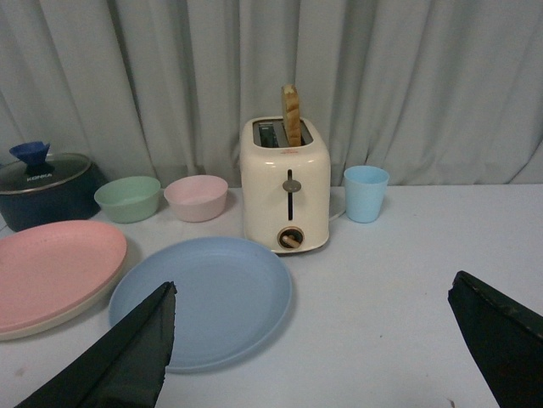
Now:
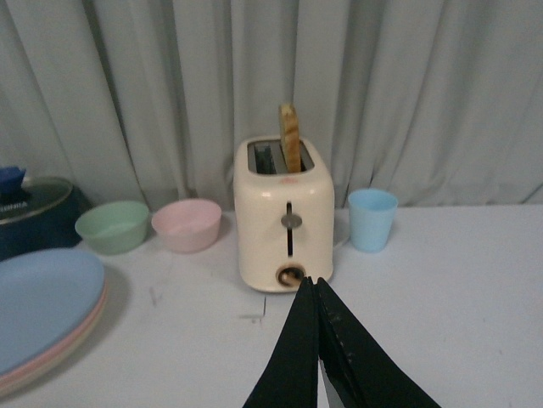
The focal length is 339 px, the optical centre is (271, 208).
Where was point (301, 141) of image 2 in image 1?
[302, 120]
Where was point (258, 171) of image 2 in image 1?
[262, 145]
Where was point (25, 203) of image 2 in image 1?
[49, 174]
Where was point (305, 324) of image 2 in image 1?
on the gripper
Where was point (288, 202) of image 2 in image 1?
[289, 169]
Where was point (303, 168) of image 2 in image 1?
[303, 143]
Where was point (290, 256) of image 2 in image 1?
[290, 219]
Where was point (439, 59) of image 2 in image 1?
[428, 45]
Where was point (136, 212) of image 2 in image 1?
[149, 186]
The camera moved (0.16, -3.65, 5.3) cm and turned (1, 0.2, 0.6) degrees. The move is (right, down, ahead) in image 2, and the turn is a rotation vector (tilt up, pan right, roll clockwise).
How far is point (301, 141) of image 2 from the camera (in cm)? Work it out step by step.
Match in image 1: (302, 120)
Lens distortion: small
Corrected for the turn = (302, 120) rotated by (-1, -0.2, -0.6) degrees = (300, 126)
Disparity in y = 126 - 141 = -15 px
Pixels from centre = 126 - 208 = -82 px
Depth = (focal length * move down - pixels from centre * move ahead) / disparity = (339 * (-3.65) - (-82) * 5.3) / (-15) = (-1237.35 - (-434.6)) / (-15) = -802.75 / (-15) = 53.5 cm
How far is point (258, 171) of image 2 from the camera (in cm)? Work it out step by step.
Match in image 1: (262, 145)
Lens distortion: small
Corrected for the turn = (262, 145) rotated by (-1, -0.2, -0.6) degrees = (260, 151)
Disparity in y = 151 - 171 = -20 px
Pixels from centre = 151 - 208 = -57 px
Depth = (focal length * move down - pixels from centre * move ahead) / disparity = (339 * (-3.65) - (-57) * 5.3) / (-20) = (-1237.35 - (-302.1)) / (-20) = -935.25 / (-20) = 46.8 cm
